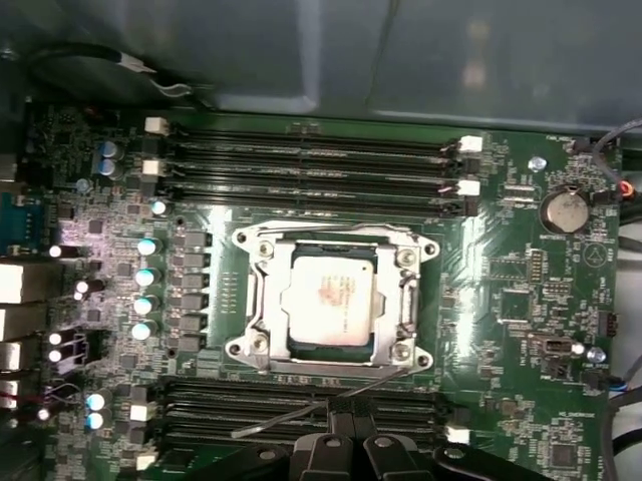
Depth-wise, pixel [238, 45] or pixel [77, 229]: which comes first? Of pixel [77, 229] and pixel [238, 45], the one nearer the lens is pixel [238, 45].
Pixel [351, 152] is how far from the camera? The distance between the lens and pixel [351, 152] is 7.8 inches.
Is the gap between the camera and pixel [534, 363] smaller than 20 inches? yes
